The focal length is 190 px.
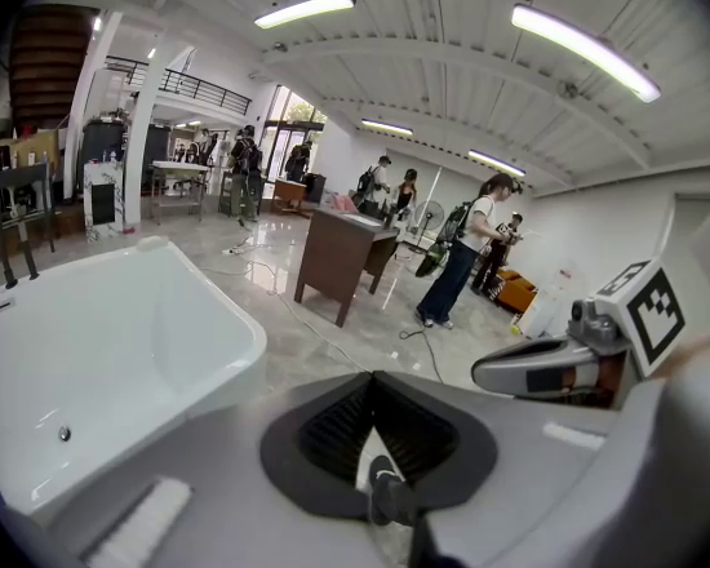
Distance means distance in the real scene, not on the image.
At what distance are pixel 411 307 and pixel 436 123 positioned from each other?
11.589 feet

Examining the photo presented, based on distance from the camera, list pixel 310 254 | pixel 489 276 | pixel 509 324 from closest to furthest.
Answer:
pixel 310 254
pixel 509 324
pixel 489 276

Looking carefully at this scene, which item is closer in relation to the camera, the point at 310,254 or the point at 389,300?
the point at 310,254

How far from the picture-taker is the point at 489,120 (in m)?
2.144

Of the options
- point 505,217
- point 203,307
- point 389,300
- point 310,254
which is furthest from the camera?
point 505,217

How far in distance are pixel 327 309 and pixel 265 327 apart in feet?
1.751

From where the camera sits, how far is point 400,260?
3745mm

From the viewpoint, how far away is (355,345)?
4.294 feet

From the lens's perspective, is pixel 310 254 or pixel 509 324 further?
pixel 509 324

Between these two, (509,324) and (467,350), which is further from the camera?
(509,324)

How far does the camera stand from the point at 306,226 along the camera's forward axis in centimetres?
378.0

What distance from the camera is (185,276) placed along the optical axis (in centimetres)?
53.4

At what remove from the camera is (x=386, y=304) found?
197.0cm

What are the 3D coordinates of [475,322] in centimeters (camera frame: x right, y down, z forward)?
(156.4, 50.6, 225.8)

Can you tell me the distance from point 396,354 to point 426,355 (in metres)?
0.268

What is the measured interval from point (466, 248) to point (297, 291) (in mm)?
1497

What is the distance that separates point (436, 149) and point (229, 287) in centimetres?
547.8

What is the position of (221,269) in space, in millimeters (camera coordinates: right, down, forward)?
(-1209, -128, 1578)

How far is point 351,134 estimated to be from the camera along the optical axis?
4576 millimetres

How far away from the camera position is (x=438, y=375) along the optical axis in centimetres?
125.4

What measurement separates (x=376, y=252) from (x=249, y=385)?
5.462 feet

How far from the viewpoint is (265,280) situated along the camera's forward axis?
5.443ft

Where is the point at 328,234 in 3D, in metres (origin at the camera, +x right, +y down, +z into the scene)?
(-0.175, -0.326, 1.248)
